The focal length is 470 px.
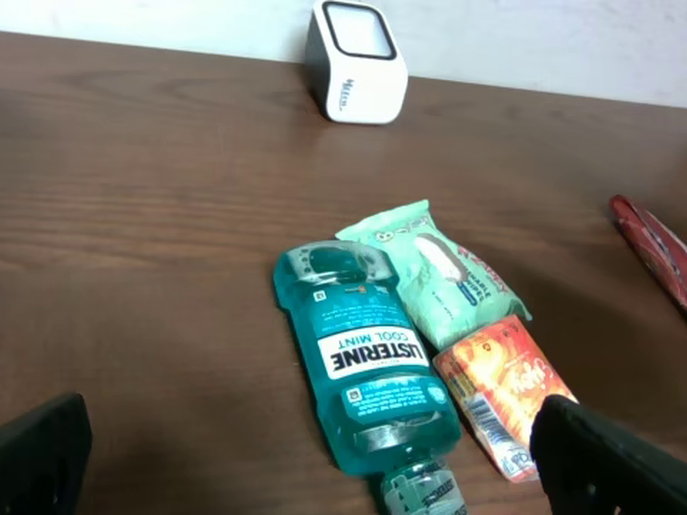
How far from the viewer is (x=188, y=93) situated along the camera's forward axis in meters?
0.455

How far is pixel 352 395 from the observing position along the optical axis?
0.216m

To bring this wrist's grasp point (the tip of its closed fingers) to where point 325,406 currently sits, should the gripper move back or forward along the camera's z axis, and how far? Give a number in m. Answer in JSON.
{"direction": "forward", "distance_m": 0.128}

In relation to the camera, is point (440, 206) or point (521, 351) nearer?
point (521, 351)

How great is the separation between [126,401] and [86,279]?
0.086 m

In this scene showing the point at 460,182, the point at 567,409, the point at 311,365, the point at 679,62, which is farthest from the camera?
the point at 679,62

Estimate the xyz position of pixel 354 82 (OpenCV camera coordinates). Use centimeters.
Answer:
(1.0, -17.4, 46.2)

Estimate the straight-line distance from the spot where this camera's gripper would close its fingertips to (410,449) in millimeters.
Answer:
135

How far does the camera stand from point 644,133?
716mm

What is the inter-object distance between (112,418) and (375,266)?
164 millimetres

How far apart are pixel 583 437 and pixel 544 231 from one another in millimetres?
388

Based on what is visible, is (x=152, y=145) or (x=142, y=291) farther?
(x=152, y=145)

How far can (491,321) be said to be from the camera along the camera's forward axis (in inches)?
11.27

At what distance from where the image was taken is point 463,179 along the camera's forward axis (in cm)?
47.0

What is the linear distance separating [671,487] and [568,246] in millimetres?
401

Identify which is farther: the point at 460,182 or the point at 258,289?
the point at 460,182

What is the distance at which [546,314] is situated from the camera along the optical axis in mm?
354

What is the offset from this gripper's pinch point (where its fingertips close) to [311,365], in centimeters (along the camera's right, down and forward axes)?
(-0.9, 2.2, 14.7)

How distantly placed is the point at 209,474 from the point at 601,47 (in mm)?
796

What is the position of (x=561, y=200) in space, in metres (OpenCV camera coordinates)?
(0.222, -0.058, 0.492)

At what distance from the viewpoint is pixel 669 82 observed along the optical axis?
815mm

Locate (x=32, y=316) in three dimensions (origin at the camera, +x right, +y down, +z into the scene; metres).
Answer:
(-0.168, 0.032, 0.237)

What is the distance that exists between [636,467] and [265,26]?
580 mm

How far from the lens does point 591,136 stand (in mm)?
651

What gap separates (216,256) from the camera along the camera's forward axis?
1.007 feet

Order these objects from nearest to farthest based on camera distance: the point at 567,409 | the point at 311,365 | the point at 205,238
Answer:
1. the point at 567,409
2. the point at 311,365
3. the point at 205,238

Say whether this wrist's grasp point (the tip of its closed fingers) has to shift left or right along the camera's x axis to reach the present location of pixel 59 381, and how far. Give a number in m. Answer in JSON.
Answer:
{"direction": "left", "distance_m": 0.132}
